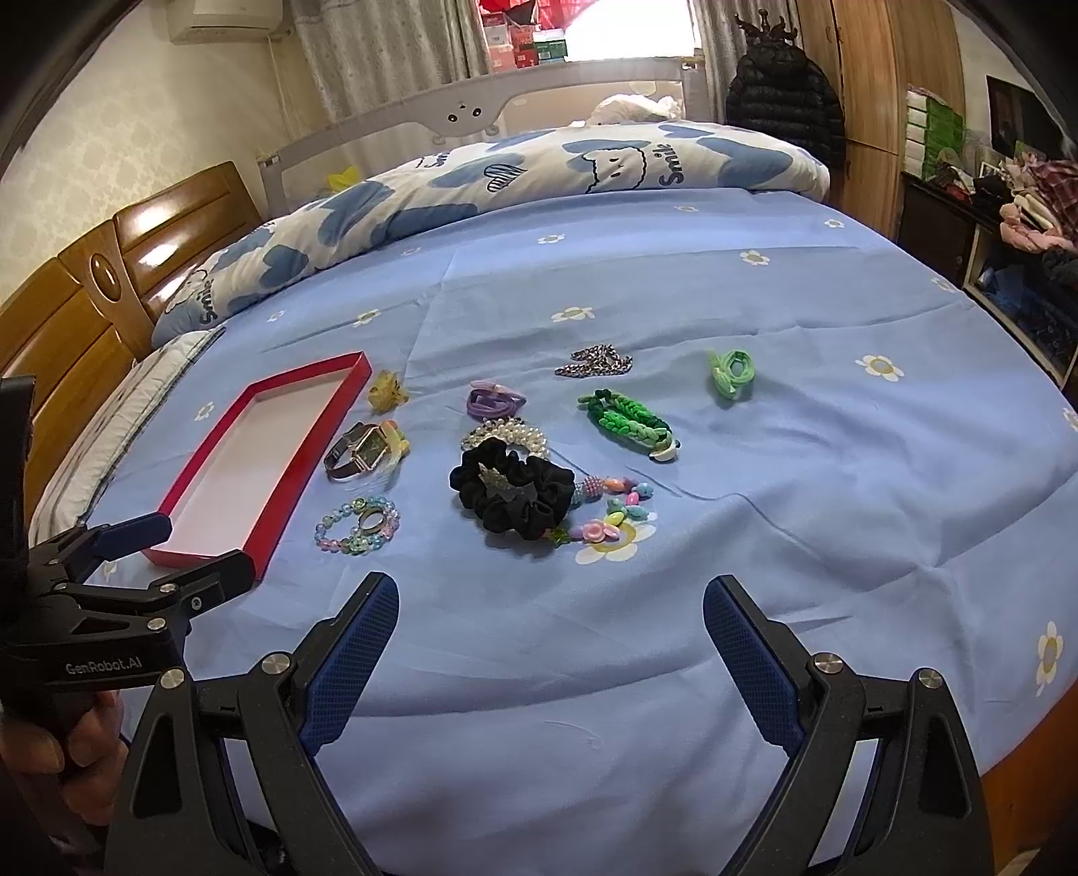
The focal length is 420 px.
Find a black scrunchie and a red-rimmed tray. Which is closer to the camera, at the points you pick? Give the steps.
Black scrunchie: at (552, 482), depth ≈ 23.7 cm
Red-rimmed tray: at (237, 490), depth ≈ 33.9 cm
Compare the depths: 23.7 < 33.9
Answer: black scrunchie
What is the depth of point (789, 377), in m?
0.311
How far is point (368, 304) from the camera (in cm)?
60.7
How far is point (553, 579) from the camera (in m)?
0.220
